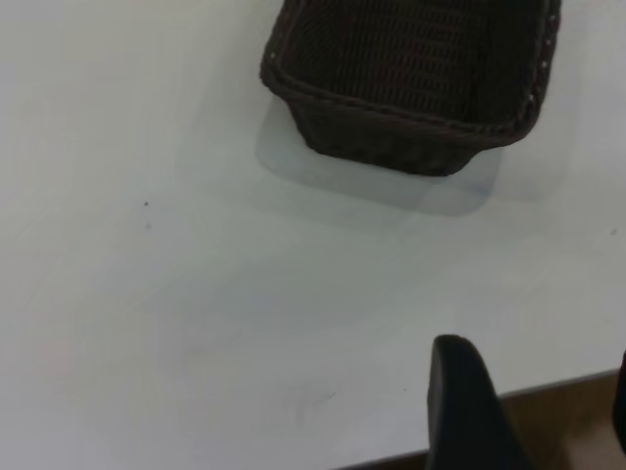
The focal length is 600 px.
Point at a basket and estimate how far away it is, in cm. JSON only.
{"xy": [416, 88], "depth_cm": 53.0}
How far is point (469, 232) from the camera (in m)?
0.485
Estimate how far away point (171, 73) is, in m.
0.561
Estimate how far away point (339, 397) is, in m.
0.429
